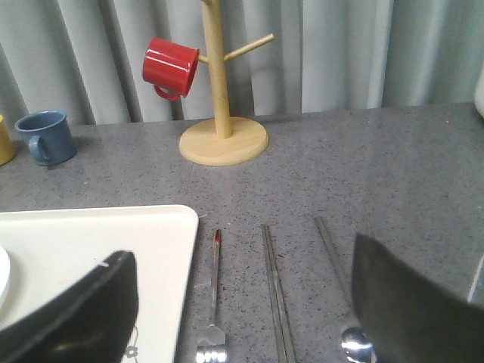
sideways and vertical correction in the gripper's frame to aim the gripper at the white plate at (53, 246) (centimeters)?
The gripper should go 21.9 cm to the left and 15.9 cm down.
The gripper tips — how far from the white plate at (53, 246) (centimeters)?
About 38.6 cm from the white plate at (53, 246).
